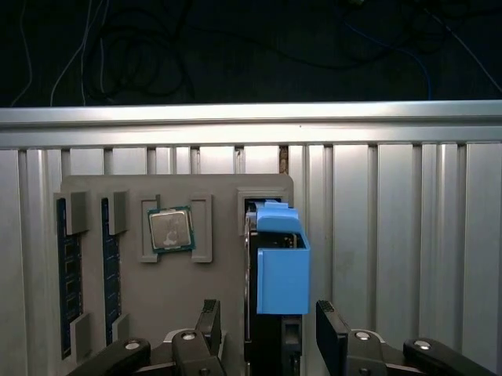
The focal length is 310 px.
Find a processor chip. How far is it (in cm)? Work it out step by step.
Position in the image: (171, 230)
Endpoints: (169, 208), (173, 250)
Size in the image = sqrt((173 - 169)^2 + (250 - 208)^2) = 42 px
Actual size: about 3.6 cm
Distance = focal length * actual size / size in the image = 310 * 3.6 / 42 = 26.6 cm
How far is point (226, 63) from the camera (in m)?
1.077
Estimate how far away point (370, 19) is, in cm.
105.9
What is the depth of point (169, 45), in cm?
108.4
